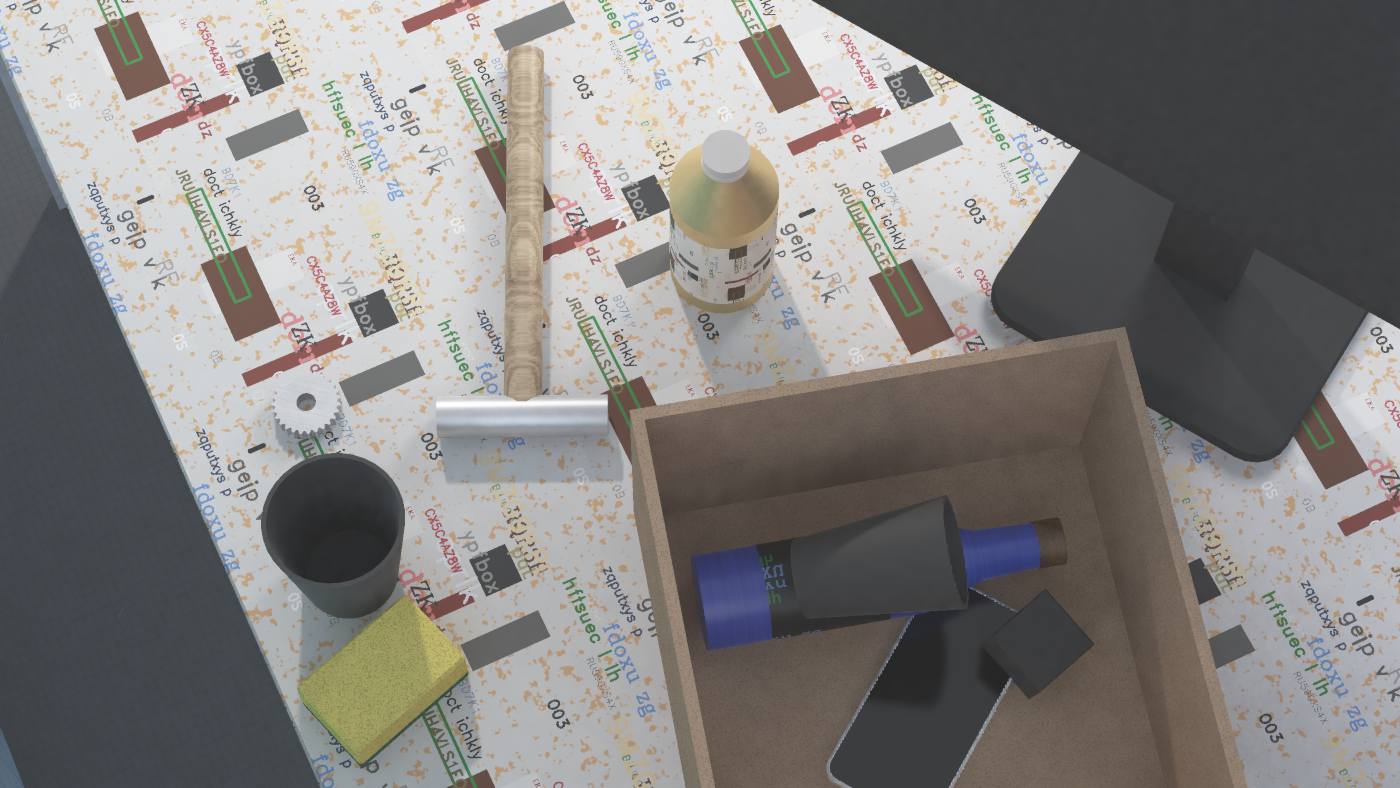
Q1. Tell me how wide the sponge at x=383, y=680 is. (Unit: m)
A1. 0.06 metres

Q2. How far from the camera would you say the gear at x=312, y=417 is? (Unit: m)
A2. 1.84 metres

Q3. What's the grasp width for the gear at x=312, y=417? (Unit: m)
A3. 0.04 metres

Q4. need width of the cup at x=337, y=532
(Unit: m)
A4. 0.10 metres

